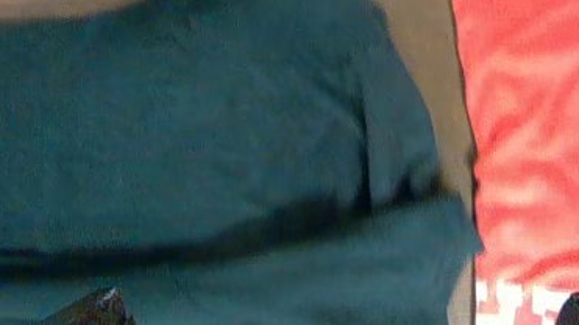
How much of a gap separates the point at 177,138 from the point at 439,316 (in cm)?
22.5

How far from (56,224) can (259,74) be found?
196 mm

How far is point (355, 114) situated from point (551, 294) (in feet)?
0.55

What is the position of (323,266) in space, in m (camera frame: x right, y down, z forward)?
(0.023, 0.066, 0.329)

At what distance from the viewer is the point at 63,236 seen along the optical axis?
1.343ft

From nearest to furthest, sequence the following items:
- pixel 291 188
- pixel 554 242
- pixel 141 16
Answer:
pixel 554 242 → pixel 291 188 → pixel 141 16

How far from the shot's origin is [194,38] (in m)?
0.37

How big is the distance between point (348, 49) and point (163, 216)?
183 millimetres

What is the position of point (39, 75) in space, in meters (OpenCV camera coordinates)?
(-0.199, -0.070, 0.424)

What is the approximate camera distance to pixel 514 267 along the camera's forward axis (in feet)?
1.02

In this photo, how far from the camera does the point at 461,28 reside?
0.33 m

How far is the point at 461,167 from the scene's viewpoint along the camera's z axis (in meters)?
0.34

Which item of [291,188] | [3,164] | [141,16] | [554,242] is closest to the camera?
[554,242]

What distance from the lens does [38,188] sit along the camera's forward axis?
41.7 centimetres

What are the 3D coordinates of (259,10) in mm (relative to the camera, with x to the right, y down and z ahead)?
(-21, -110, 362)

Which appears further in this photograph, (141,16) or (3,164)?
(3,164)

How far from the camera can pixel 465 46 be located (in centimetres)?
33.1

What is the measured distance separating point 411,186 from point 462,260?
57 millimetres

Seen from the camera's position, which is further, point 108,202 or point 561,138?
point 108,202

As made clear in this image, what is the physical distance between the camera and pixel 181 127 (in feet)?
1.27

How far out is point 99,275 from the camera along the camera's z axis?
0.40m

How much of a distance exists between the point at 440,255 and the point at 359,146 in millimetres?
89

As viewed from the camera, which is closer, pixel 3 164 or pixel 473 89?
pixel 473 89
